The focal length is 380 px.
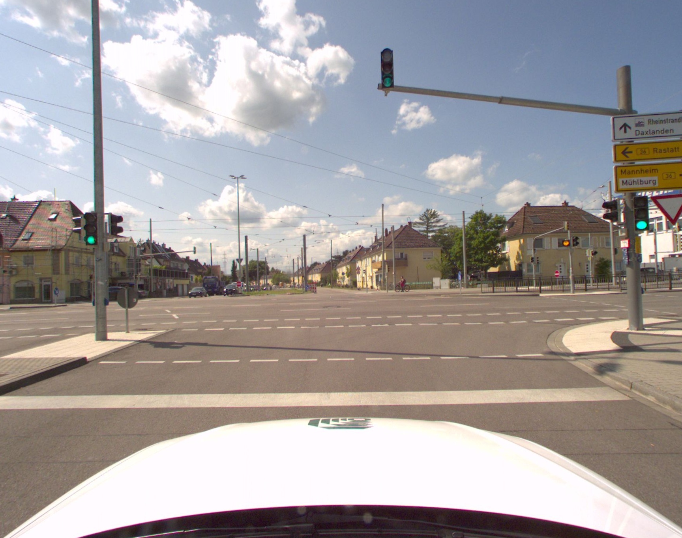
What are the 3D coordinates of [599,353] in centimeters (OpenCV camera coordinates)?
(462, 149, 690)

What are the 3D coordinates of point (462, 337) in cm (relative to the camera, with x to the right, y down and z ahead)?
(288, 162, 908)

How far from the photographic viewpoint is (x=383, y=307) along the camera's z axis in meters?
16.3

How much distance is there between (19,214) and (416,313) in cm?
5420

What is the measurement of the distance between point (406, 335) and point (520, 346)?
2.56 m

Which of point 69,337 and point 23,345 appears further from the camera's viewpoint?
point 69,337

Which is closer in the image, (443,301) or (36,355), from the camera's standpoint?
(36,355)

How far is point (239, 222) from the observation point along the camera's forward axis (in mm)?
45759

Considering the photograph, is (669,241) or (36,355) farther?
(669,241)

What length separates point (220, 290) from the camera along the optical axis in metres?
65.7

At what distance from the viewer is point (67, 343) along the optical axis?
8.98m

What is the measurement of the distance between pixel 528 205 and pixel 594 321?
43277 millimetres

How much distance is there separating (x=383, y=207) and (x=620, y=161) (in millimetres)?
45931

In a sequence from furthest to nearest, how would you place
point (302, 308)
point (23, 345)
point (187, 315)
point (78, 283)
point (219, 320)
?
point (78, 283) → point (302, 308) → point (187, 315) → point (219, 320) → point (23, 345)

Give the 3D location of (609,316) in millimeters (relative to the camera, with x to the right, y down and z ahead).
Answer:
(8362, 1465, 12055)

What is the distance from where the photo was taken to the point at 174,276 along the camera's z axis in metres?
64.8

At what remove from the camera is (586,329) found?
31.6 feet

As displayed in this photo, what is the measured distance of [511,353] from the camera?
24.1ft

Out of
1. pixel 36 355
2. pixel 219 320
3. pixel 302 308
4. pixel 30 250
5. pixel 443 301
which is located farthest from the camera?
pixel 30 250

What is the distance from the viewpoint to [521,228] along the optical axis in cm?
4648

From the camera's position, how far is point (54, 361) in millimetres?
6542

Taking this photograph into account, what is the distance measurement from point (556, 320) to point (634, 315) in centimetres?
271

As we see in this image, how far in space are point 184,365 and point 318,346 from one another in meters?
2.78
